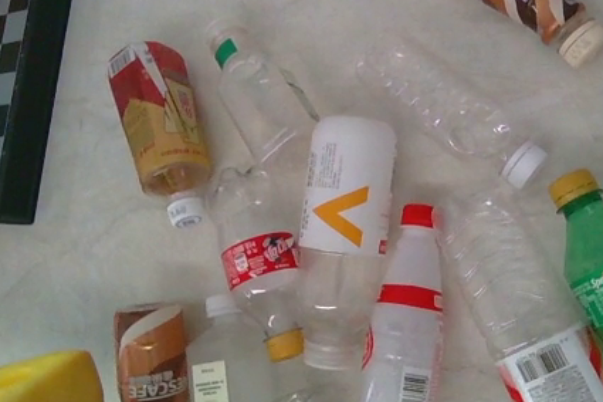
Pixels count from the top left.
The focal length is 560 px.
### Picture this frame reflected across its horizontal center line. On which side of the orange-chevron bottle at column 346, row 202, left or right, does the red-wrapped bottle at column 155, row 117 land?
left

### In a horizontally flipped copy of this photo, which side would the red-wrapped bottle at column 155, row 117 be on compared with the orange-chevron bottle at column 346, row 202, right or left?
right

